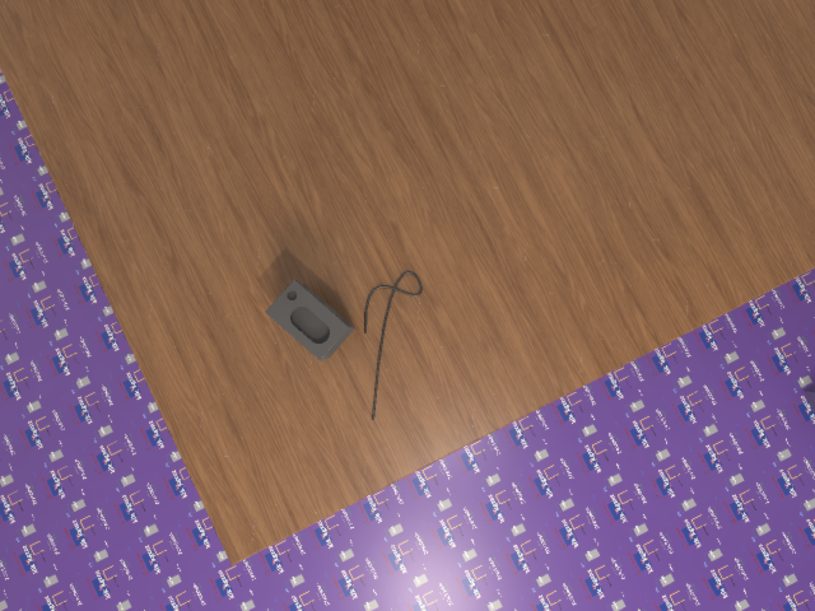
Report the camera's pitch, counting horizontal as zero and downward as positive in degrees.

~86 degrees

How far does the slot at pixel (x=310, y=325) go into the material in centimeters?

~1 cm

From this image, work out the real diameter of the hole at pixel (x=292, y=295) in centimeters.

~1 cm

